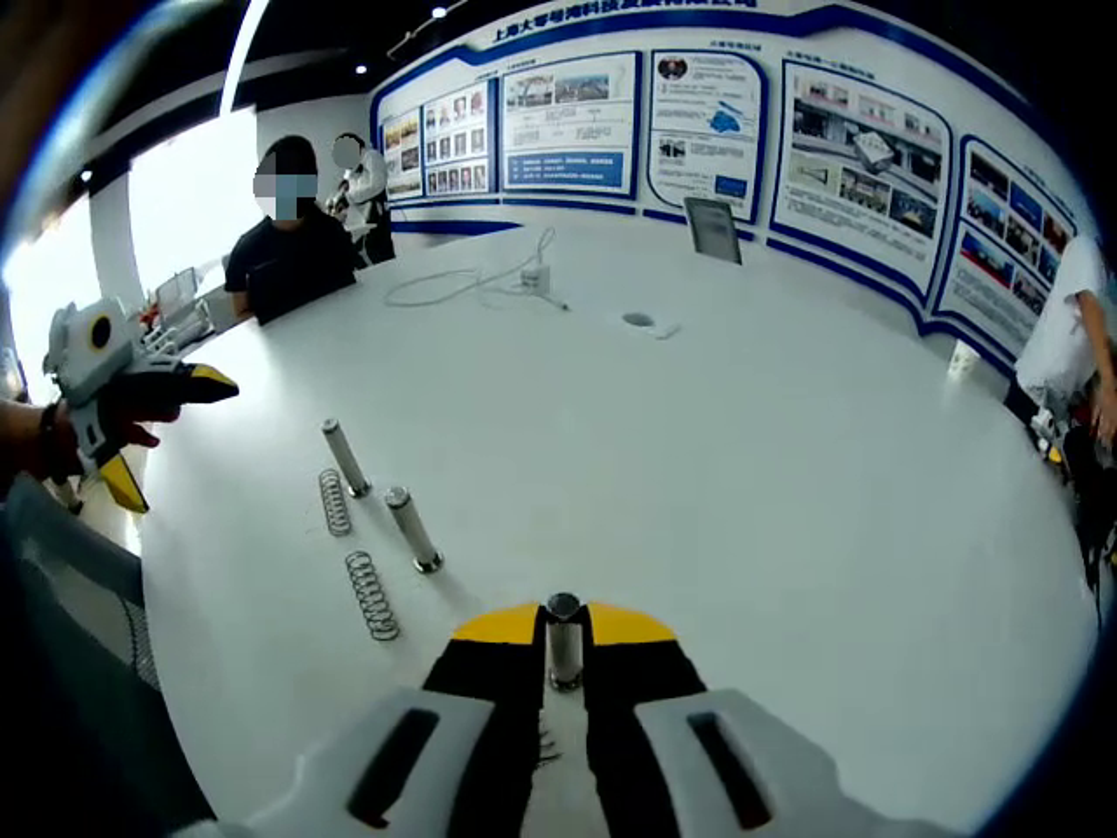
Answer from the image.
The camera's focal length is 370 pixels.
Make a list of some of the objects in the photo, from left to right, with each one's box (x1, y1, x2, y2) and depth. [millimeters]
- laptop: [248, 260, 356, 325], 494 mm
- metal coil spring: [319, 468, 353, 536], 199 mm
- metal coil spring: [346, 550, 400, 641], 154 mm
- white charger with cable: [520, 264, 550, 297], 485 mm

